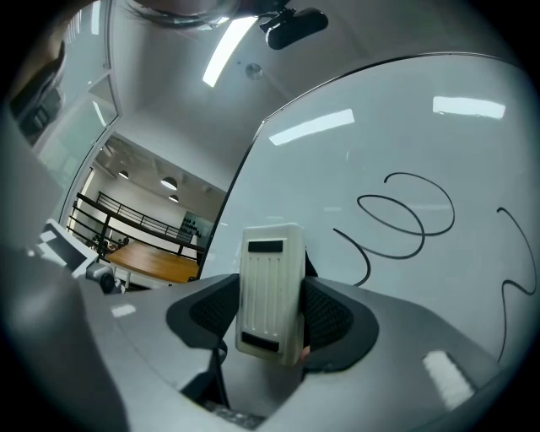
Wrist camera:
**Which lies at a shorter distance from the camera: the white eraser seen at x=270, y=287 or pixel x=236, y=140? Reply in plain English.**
Looking at the white eraser seen at x=270, y=287 and pixel x=236, y=140, what sits nearer the lens is the white eraser seen at x=270, y=287.

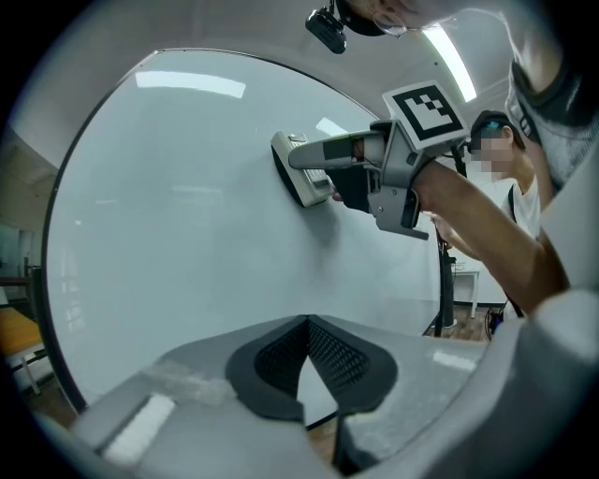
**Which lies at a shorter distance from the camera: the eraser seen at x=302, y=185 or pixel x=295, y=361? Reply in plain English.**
Looking at the eraser seen at x=302, y=185 and pixel x=295, y=361, what sits nearer the lens is pixel x=295, y=361.

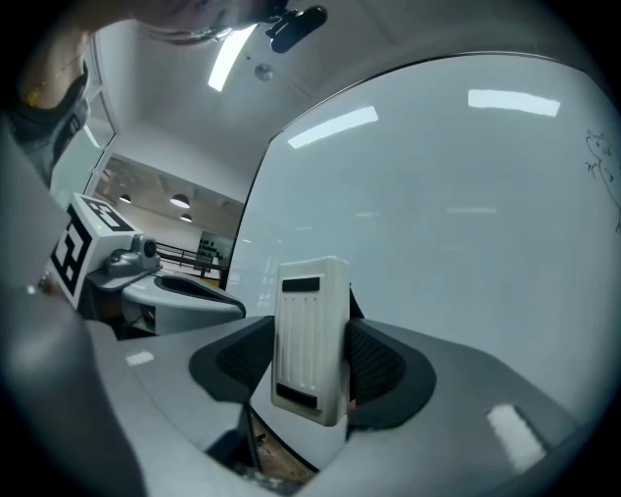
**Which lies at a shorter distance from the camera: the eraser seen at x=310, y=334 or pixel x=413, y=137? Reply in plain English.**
Looking at the eraser seen at x=310, y=334 and pixel x=413, y=137, what sits nearer the lens is the eraser seen at x=310, y=334.

